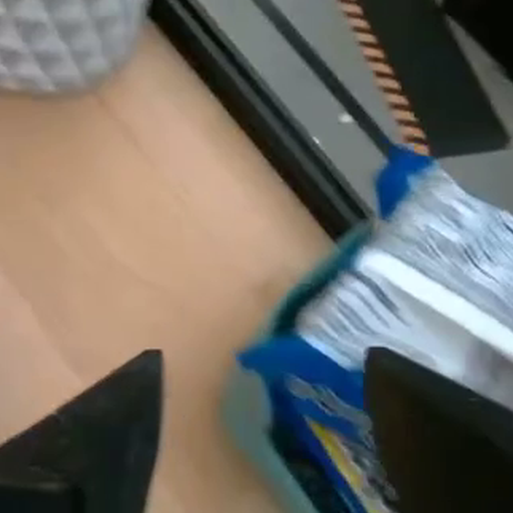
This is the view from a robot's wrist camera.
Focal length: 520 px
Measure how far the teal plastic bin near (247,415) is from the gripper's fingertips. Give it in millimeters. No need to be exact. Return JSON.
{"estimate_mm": 106}
